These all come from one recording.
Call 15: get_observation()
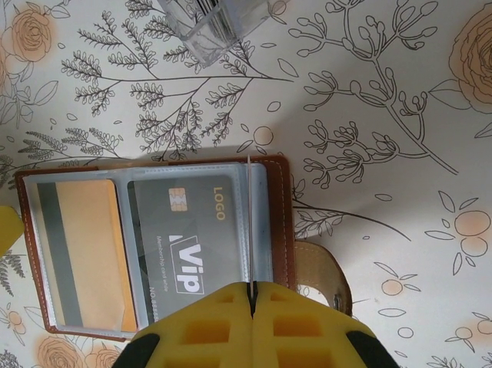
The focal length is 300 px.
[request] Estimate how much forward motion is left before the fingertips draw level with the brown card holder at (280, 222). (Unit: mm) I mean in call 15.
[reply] 47
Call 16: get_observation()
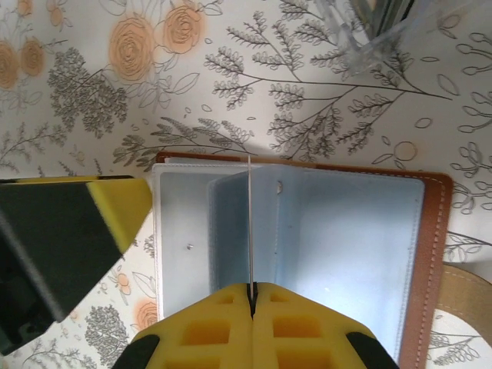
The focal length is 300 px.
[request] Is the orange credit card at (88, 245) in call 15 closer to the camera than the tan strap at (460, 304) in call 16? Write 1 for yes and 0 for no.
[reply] 0
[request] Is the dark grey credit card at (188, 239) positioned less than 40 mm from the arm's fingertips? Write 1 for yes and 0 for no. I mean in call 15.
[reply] 0
